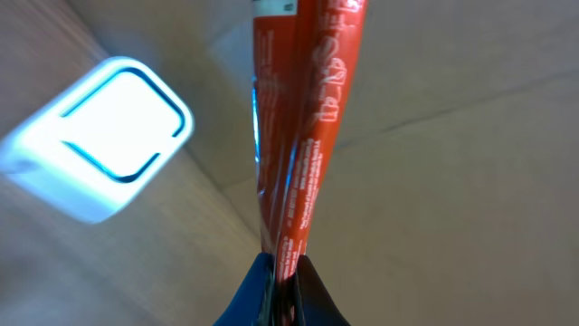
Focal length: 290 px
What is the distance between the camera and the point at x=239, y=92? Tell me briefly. 0.315m.
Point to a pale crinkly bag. I can't answer that: there isn't a pale crinkly bag in the photo.
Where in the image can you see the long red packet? x=308, y=118
